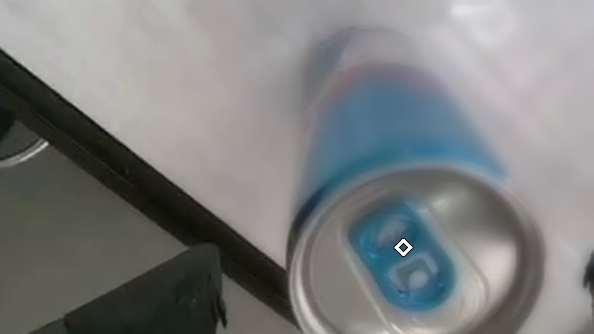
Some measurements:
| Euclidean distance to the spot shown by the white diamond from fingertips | 1 centimetre |
